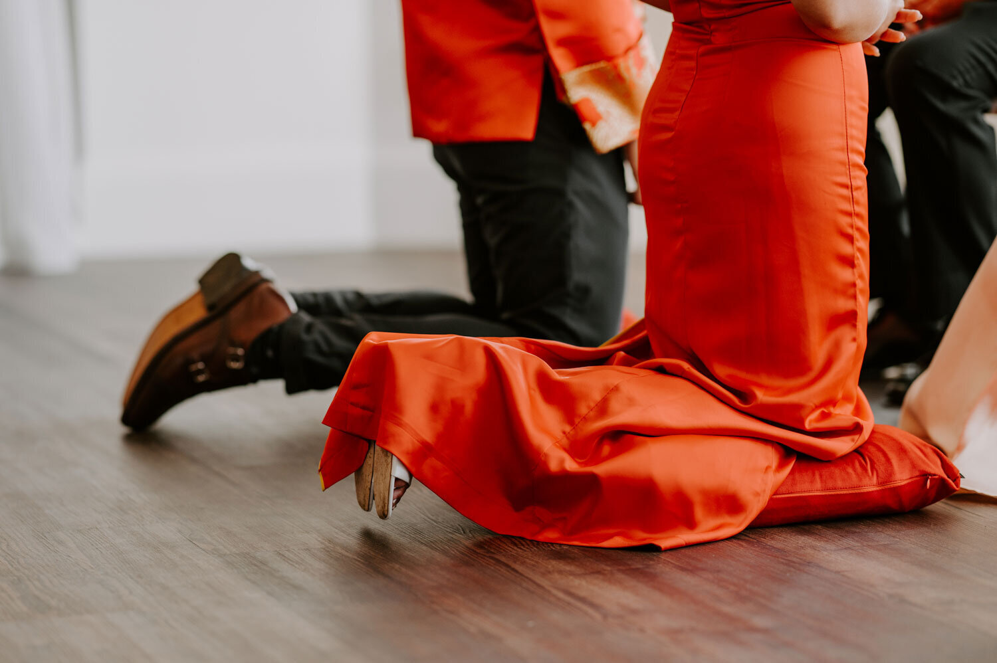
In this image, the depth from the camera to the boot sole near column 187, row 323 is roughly 222 cm.
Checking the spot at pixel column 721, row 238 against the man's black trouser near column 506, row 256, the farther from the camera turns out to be the man's black trouser near column 506, row 256.
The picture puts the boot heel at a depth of 223 cm.
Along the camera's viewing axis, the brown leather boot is 220 cm out.
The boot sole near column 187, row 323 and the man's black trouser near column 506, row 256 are 41 cm apart.
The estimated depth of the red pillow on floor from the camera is 187 cm.
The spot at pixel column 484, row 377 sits 181 cm from the camera.
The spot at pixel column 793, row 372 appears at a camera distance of 185 cm.
